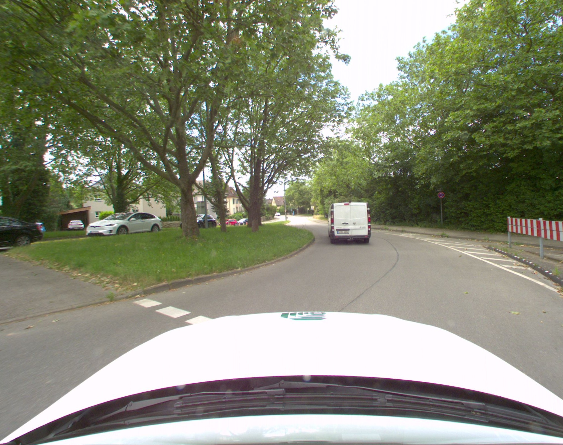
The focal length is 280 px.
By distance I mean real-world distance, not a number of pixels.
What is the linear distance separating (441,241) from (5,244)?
61.0 feet

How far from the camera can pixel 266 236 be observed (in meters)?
14.9

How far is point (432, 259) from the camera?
8034 mm

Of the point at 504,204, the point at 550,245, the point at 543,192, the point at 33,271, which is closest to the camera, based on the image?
the point at 33,271

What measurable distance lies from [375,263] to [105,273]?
665 cm

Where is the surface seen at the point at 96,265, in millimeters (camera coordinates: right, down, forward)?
(-4175, 958, 6667)

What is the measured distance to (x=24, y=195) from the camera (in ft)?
71.5

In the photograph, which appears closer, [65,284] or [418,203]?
[65,284]

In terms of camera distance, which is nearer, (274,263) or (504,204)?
(274,263)

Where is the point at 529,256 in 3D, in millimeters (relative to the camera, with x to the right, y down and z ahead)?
(7500, 1020, 7940)

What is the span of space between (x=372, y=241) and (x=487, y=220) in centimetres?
754

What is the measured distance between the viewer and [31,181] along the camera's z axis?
72.1 ft

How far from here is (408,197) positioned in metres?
24.8

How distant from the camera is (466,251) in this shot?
31.7 feet

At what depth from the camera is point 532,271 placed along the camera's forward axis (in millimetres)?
6279

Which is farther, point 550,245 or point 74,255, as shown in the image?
point 550,245

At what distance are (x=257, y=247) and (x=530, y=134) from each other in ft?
39.1

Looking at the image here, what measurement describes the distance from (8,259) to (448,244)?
15.4 meters

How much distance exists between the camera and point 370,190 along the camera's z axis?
3073 cm

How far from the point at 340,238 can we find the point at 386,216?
15399 mm

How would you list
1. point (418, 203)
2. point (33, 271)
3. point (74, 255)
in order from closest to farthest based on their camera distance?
point (33, 271), point (74, 255), point (418, 203)

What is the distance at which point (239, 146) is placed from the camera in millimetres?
14027

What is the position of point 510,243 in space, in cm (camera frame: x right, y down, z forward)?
(883, 81, 1018)
